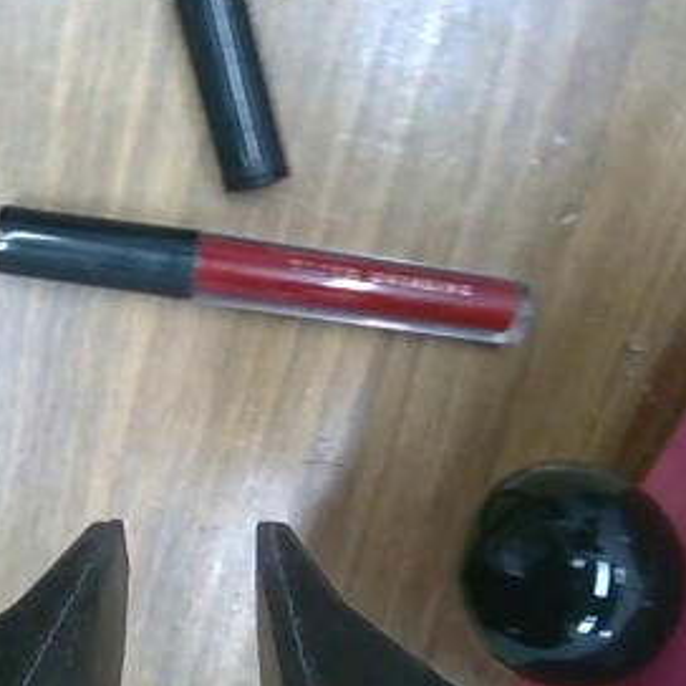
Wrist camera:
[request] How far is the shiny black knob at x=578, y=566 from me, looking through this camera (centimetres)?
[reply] It's roughly 12.6 cm from the lens.
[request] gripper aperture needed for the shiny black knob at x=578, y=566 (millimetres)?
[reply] I'd say 27 mm.
